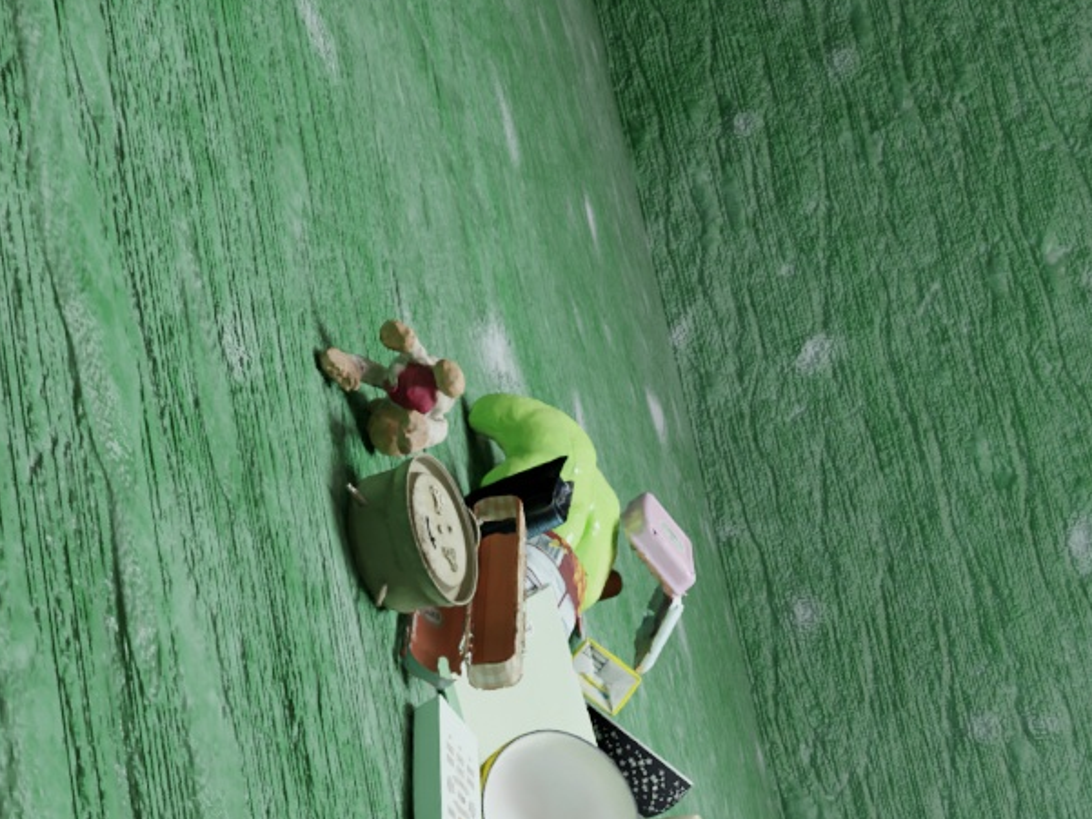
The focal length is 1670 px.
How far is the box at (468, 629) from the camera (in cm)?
107.3
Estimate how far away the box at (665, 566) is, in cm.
148.2
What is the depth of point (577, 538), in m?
1.33
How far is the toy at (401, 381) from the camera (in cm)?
103.9
